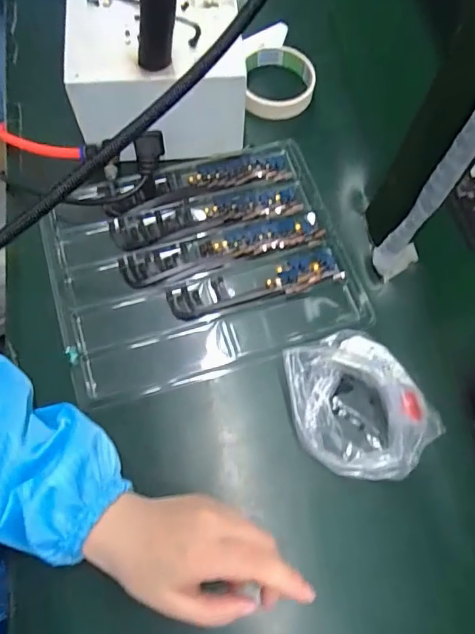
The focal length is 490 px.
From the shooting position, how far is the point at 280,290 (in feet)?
1.482

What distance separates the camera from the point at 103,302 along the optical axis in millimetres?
448

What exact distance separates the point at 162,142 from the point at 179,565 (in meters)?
0.377

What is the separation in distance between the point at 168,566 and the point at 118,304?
232 millimetres

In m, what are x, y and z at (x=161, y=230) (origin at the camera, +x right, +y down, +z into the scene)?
(-0.074, -0.084, 0.475)

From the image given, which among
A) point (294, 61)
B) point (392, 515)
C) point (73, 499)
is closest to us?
point (73, 499)

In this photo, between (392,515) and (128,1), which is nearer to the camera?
(392,515)

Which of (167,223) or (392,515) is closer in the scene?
(392,515)

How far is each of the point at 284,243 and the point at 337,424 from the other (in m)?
0.181

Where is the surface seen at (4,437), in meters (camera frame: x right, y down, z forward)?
(-0.155, 0.080, 0.325)

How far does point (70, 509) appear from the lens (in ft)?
1.051

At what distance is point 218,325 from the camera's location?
440mm

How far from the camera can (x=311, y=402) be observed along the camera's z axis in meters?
0.402

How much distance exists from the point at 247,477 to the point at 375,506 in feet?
0.355

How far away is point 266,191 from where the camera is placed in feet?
1.633

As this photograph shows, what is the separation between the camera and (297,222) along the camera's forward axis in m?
0.487

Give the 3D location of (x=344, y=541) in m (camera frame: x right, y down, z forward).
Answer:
(0.086, 0.180, 0.391)

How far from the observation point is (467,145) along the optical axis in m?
0.325

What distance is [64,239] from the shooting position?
474mm

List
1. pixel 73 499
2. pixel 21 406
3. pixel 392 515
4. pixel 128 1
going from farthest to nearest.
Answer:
pixel 128 1
pixel 392 515
pixel 21 406
pixel 73 499

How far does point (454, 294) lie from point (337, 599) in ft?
1.017

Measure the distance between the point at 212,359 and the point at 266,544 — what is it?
16.9 cm

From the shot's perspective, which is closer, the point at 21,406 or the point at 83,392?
the point at 21,406
